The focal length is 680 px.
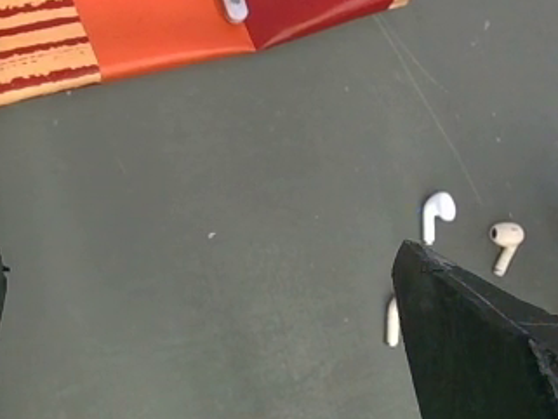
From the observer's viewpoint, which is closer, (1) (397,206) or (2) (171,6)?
(2) (171,6)

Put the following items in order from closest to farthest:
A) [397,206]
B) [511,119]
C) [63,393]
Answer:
[63,393] → [397,206] → [511,119]

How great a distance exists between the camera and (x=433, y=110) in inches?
16.98

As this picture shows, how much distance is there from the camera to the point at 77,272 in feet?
1.093

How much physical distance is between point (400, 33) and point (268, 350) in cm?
21.1

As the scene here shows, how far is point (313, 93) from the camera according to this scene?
1.312 ft

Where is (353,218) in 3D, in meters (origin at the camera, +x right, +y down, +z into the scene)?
(0.042, 0.005, 0.399)

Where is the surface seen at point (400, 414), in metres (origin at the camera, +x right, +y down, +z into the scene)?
(0.066, 0.113, 0.393)

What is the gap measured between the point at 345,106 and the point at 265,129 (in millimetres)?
54

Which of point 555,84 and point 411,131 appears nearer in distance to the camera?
point 411,131

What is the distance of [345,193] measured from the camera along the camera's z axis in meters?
0.399

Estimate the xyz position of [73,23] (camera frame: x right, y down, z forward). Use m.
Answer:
(-0.108, -0.098, 0.343)

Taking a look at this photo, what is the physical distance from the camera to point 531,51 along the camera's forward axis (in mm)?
469

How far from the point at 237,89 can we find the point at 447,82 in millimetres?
141

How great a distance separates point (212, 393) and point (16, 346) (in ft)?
0.335

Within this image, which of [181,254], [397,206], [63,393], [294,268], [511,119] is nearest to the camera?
[63,393]

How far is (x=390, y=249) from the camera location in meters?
0.405

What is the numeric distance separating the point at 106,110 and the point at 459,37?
23.6cm

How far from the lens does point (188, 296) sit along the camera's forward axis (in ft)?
1.161

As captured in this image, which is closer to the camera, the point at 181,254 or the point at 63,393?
the point at 63,393

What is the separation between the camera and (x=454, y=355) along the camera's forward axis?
121 mm

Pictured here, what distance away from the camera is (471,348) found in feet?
0.371

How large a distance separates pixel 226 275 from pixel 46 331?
0.321ft
